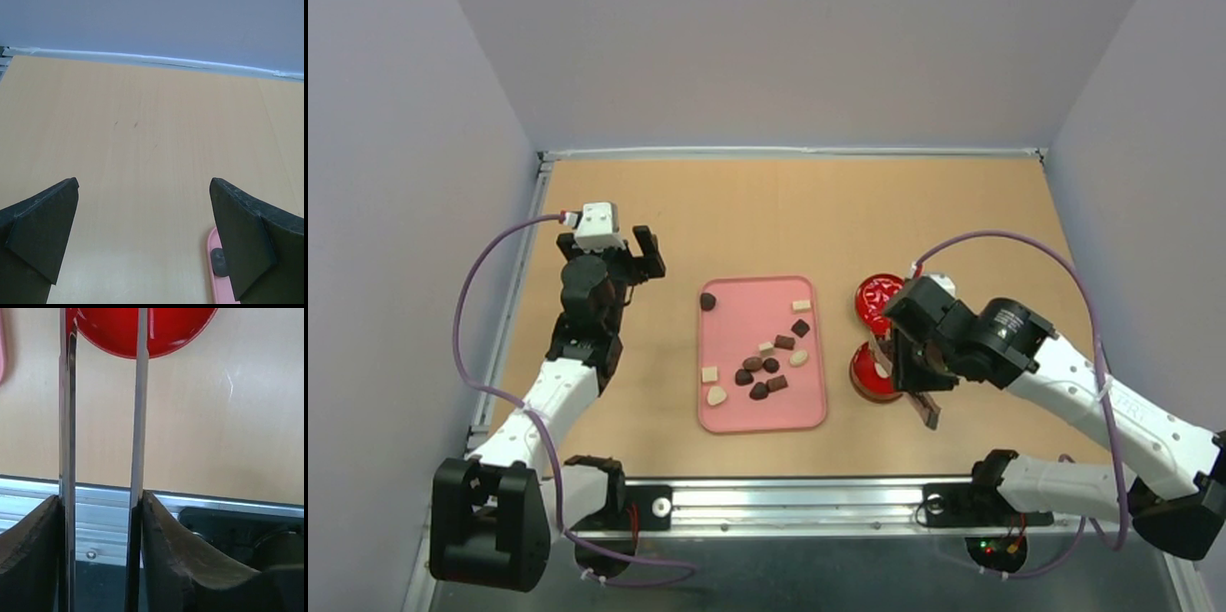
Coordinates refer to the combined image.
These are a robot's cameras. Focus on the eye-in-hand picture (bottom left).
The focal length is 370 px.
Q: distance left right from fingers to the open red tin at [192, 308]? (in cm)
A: 5.8 centimeters right, approximately.
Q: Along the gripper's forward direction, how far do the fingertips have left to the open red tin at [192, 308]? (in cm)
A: Roughly 15.4 centimeters.
